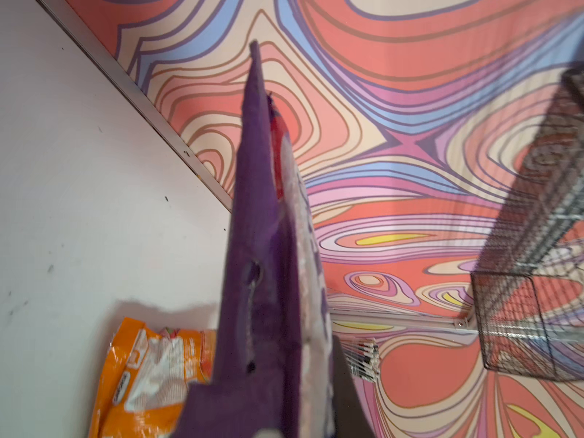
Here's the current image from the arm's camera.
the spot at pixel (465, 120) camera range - 0.273 m
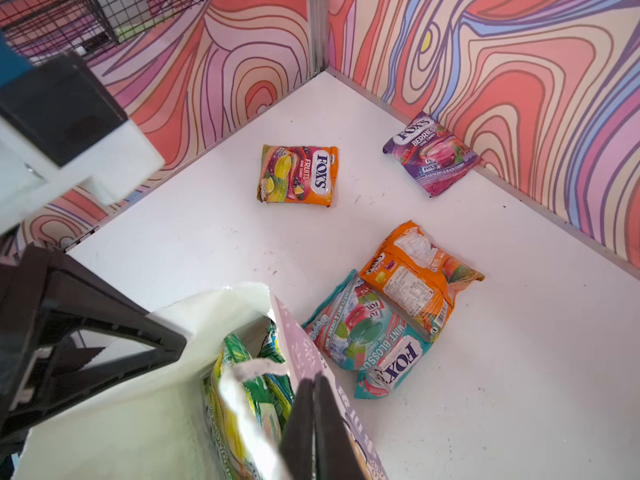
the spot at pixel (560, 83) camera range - 0.402 m
